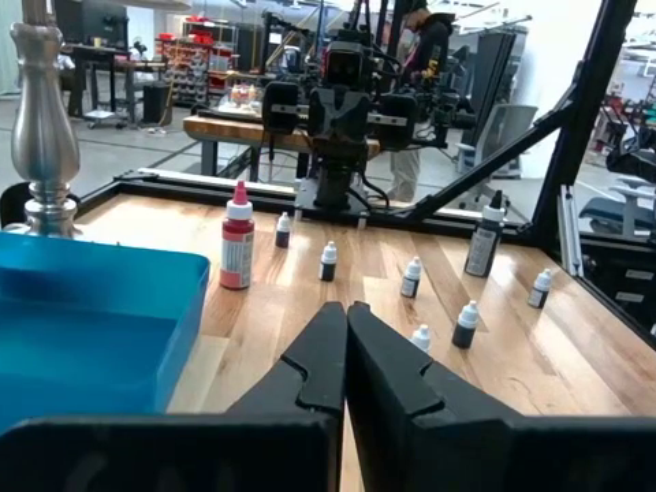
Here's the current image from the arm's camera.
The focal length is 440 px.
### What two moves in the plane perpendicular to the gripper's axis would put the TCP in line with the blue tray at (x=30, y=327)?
267 millimetres left; 148 millimetres down

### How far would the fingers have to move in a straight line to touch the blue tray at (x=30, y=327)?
about 399 millimetres

